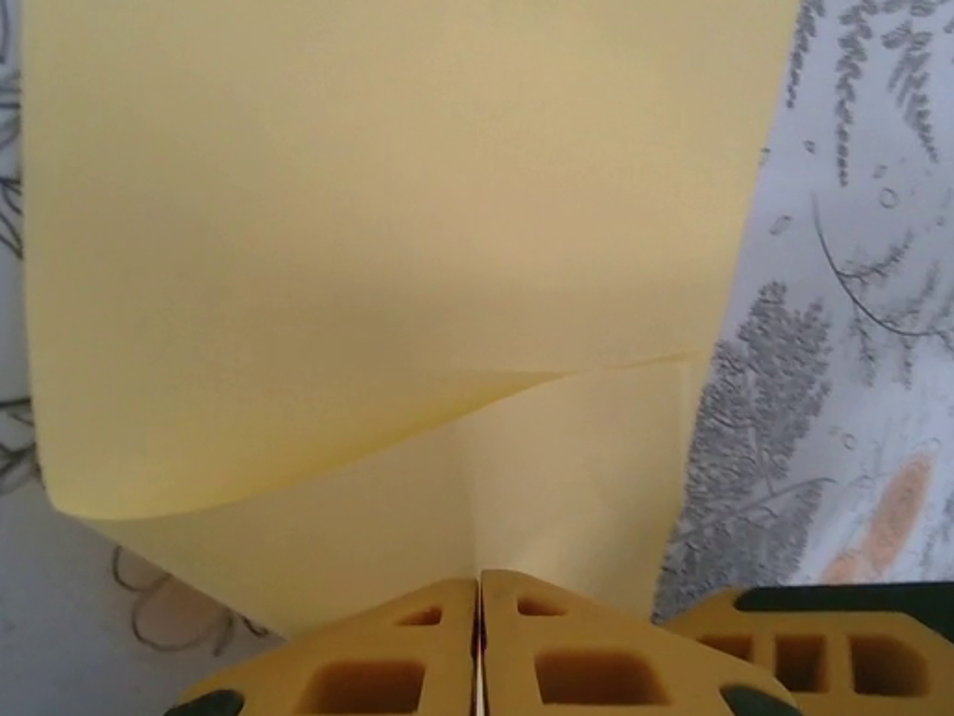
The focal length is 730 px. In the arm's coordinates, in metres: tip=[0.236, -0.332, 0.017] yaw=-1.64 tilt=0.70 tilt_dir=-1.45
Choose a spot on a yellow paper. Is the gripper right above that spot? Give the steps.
Yellow paper: at (399, 171)
Spot straight below the gripper: (444, 582)
Gap right in the image: about -0.005 m
Gap up in the image: about 0.055 m
Image right, in the arm's axes = (cos(yaw), sin(yaw)) = (cos(-1.64), sin(-1.64)) = (-0.069, -0.998)
Image up, in the arm's axes = (-sin(yaw), cos(yaw)) = (0.998, -0.069)
Move = gap right * image right + gap up * image up = -0.005 * (-0.069, -0.998) + 0.055 * (0.998, -0.069) = (0.055, 0.001) m
Goal = tip + move = (0.236, -0.332) + (0.055, 0.001) = (0.291, -0.331) m
Length of the move = sqrt(0.055^2 + 0.001^2) = 0.055 m
Lined up (within 0.02 m)? 0.055 >= 0.02, so no
